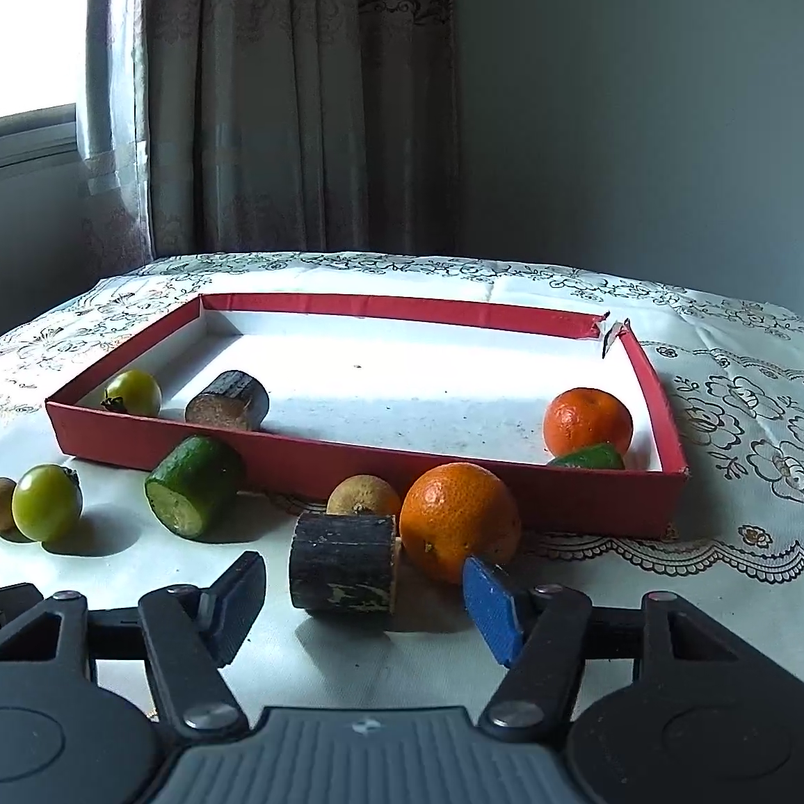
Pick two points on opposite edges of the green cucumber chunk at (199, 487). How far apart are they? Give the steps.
True span ≈ 3.2 cm
Edge pixels: (167, 456), (224, 512)
Span in the image = √((224 - 167)² + (512 - 456)²) = 80 px
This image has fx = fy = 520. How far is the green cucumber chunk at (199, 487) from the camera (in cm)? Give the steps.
Distance = focal length · true span / span in the image = 520 · 3.2 / 80 = 20.8 cm
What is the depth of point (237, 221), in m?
0.761
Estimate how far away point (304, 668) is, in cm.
15.3
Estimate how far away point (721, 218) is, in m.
0.853
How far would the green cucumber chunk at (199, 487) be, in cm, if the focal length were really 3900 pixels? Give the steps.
Distance = focal length · true span / span in the image = 3900 · 3.2 / 80 = 156.0 cm
